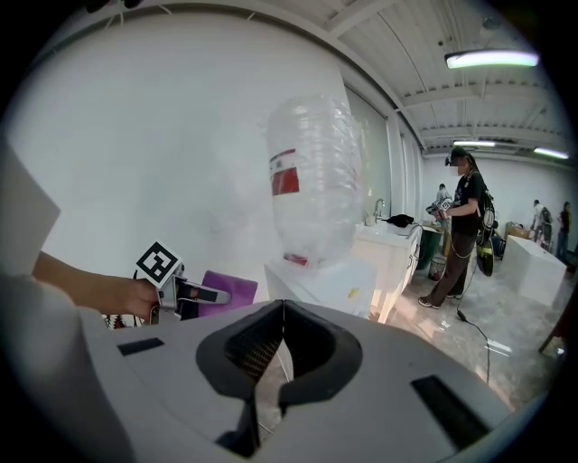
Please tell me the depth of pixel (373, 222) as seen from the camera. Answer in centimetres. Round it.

Roughly 115 centimetres.

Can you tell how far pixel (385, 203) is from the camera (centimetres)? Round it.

Approximately 180 centimetres.

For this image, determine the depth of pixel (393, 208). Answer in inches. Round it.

About 79 inches.

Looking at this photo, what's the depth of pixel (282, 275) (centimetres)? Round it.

Approximately 39 centimetres.

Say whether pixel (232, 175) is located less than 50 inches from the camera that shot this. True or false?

true

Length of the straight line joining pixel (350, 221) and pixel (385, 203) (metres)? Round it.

The distance is about 2.03 metres.

